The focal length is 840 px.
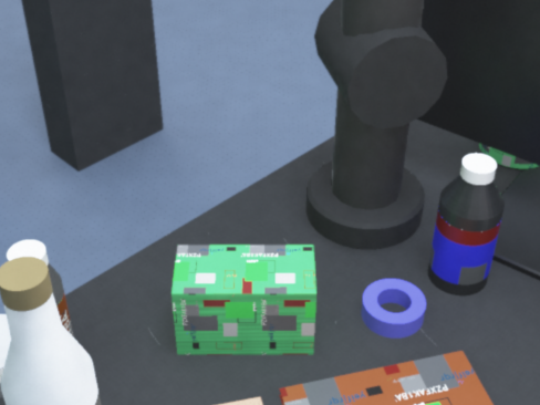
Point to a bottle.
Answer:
[466,228]

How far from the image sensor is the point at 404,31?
2.388 feet

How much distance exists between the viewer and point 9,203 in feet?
6.350

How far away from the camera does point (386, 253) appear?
858 mm

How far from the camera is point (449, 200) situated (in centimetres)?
76.2

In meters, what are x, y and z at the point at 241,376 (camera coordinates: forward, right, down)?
(0.734, -0.024, 0.152)

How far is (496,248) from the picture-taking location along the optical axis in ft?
2.789

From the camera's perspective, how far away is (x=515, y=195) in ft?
3.012

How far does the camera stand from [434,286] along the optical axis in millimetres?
822

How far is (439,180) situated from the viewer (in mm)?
954

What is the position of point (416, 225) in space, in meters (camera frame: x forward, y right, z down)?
(0.873, 0.153, 0.024)
